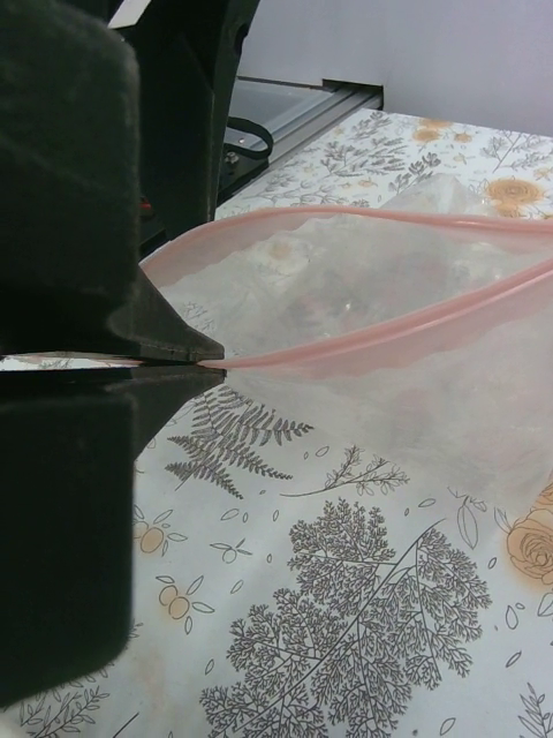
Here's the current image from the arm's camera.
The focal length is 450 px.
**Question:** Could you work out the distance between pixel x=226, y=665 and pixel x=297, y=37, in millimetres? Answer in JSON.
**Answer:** {"estimate_mm": 705}

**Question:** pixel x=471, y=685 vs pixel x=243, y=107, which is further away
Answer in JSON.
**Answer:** {"estimate": "pixel x=243, y=107"}

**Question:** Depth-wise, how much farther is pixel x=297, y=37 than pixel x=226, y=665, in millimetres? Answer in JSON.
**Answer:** {"estimate_mm": 413}

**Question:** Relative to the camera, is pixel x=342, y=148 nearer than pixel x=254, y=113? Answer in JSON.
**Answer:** {"estimate": true}

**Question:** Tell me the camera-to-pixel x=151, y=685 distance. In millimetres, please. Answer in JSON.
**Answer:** {"estimate_mm": 186}

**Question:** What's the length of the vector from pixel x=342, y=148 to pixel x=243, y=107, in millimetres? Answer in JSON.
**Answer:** {"estimate_mm": 201}

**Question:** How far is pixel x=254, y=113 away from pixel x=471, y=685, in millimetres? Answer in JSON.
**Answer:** {"estimate_mm": 629}

